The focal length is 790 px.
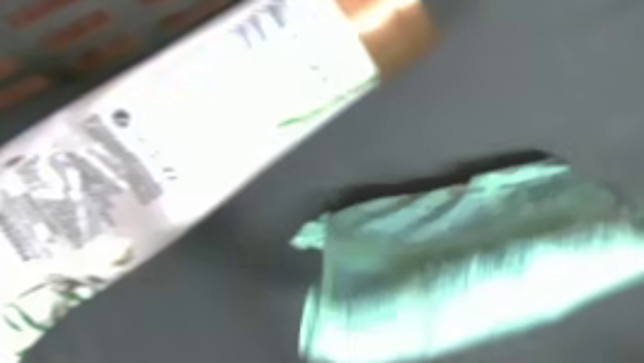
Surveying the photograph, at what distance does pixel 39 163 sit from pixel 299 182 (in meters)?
0.096

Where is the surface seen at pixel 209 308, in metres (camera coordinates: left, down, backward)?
(0.045, 0.051, -0.318)

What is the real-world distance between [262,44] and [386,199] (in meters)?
0.079

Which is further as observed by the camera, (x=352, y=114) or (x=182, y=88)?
(x=352, y=114)

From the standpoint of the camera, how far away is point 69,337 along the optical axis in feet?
1.055

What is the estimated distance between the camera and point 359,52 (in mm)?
283

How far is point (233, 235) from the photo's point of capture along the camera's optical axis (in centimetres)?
31.8

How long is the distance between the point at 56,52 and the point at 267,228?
0.101 metres

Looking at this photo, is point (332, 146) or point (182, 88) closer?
point (182, 88)

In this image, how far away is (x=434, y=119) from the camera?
31.4 cm

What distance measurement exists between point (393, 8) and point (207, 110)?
0.076 meters

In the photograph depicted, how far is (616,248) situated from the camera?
305mm

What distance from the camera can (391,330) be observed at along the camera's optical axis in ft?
1.020

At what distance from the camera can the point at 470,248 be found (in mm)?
308

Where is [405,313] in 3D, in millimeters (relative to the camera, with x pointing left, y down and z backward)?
(-34, 53, -310)

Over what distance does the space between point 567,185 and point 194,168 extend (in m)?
0.145

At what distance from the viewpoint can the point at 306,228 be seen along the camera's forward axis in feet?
1.037

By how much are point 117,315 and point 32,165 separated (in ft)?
0.224

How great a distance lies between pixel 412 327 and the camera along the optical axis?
0.310m

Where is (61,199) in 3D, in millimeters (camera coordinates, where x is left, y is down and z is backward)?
(95, 7, -297)
